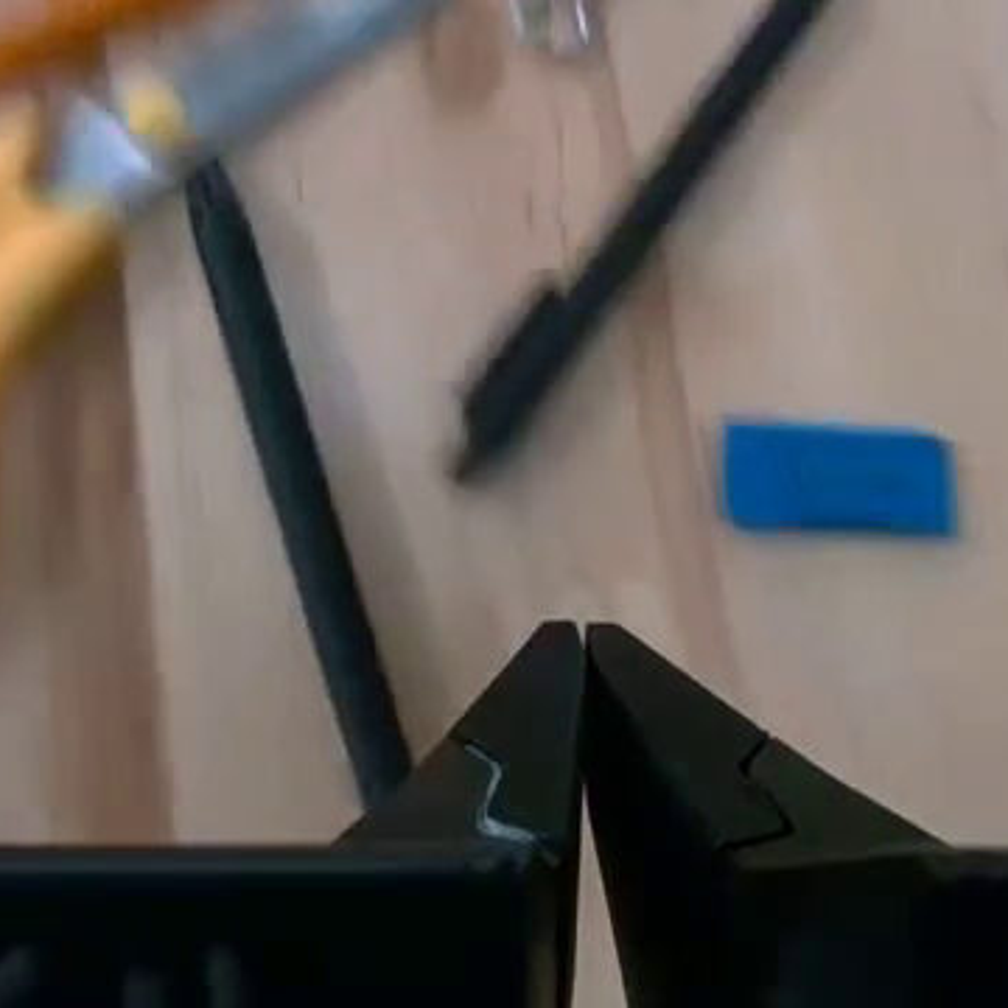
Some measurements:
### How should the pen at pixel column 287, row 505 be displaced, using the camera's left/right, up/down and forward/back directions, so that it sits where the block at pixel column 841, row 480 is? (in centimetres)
9.8 cm right, 0.5 cm up, 1.7 cm forward

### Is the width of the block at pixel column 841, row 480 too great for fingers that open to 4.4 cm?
No

